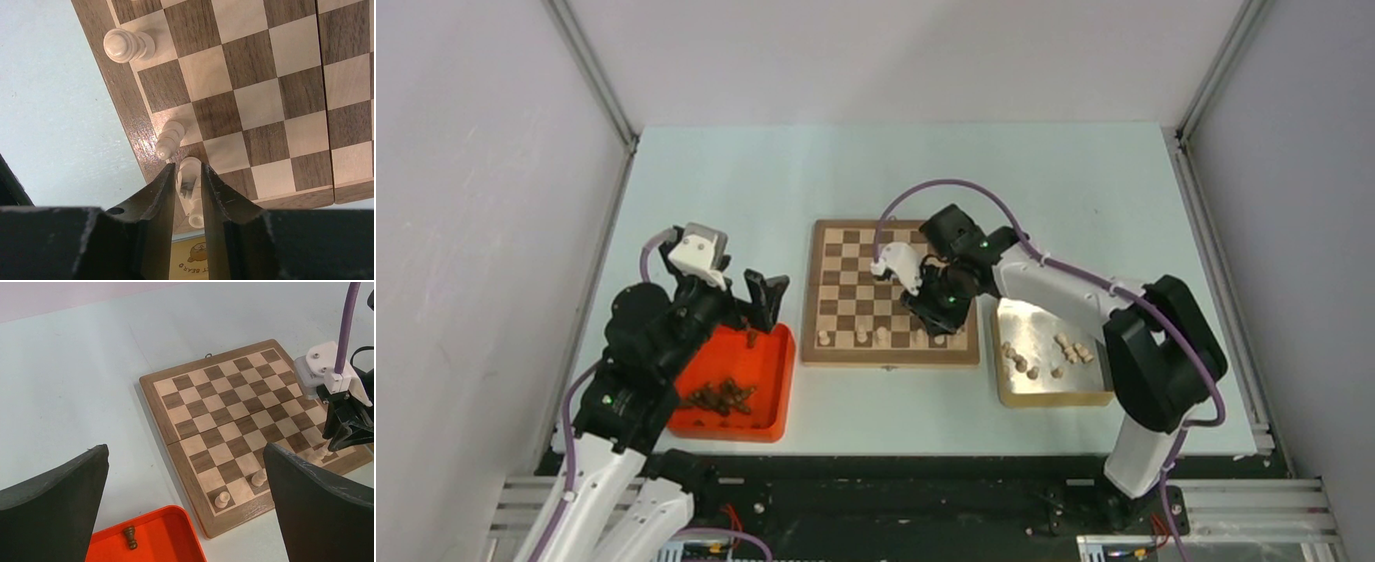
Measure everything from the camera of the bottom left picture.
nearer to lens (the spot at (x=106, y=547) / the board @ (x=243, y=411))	the spot at (x=106, y=547)
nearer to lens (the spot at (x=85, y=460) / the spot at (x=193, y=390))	the spot at (x=85, y=460)
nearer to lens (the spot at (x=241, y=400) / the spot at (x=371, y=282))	the spot at (x=241, y=400)
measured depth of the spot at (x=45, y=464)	403 millimetres
